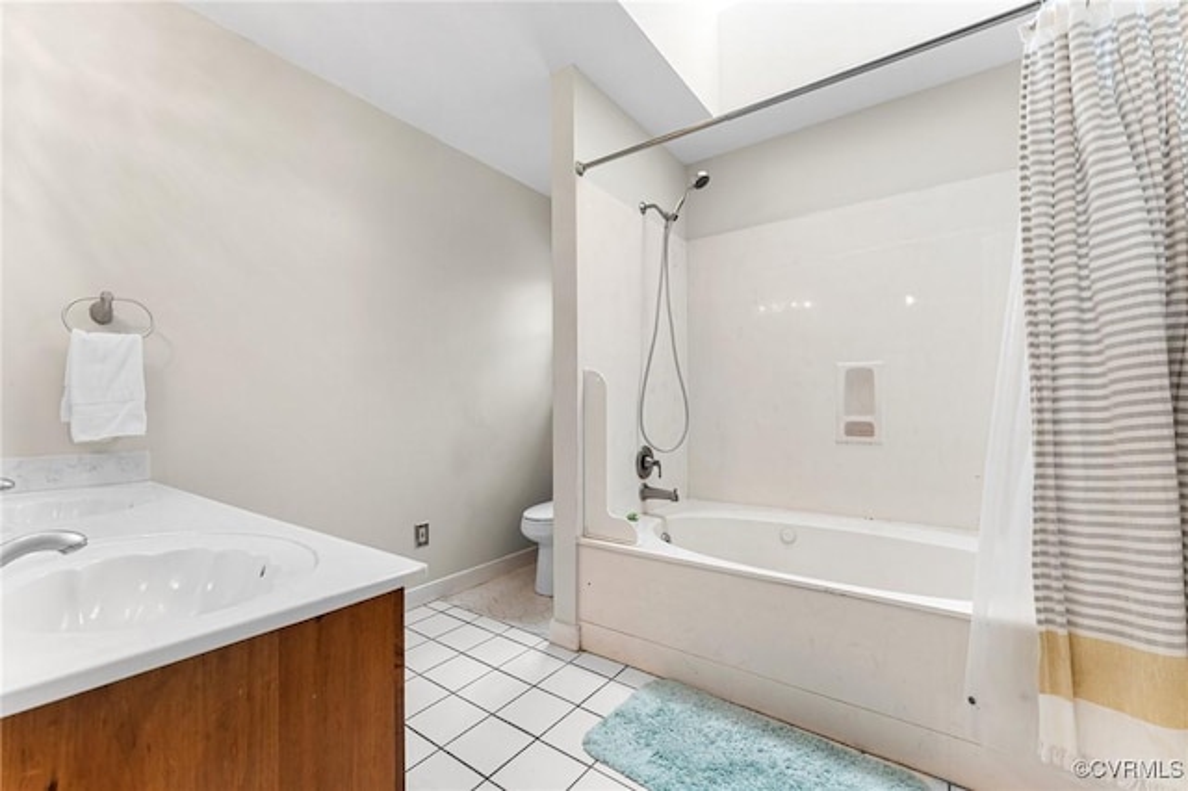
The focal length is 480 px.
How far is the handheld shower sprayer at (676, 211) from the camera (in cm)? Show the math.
Edge pixels: (641, 214), (711, 177)
True span ≈ 38.3 cm
Apparent span = √((711 - 641)² + (214 - 177)²) = 79 px
Distance from the camera = focal length × true span / apparent span = 480 × 38.3 / 79 = 232.7 cm
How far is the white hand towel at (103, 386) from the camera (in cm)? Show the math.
Edge pixels: (103, 331), (103, 441)
True span ≈ 32.5 cm
Apparent span = 441 - 331 = 110 px
Distance from the camera = focal length × true span / apparent span = 480 × 32.5 / 110 = 141.8 cm
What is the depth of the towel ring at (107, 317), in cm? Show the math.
Edge pixels: (61, 310), (155, 318)
True span ≈ 28.9 cm
Apparent span = √((155 - 61)² + (318 - 310)²) = 94 px
Distance from the camera = focal length × true span / apparent span = 480 × 28.9 / 94 = 147.6 cm
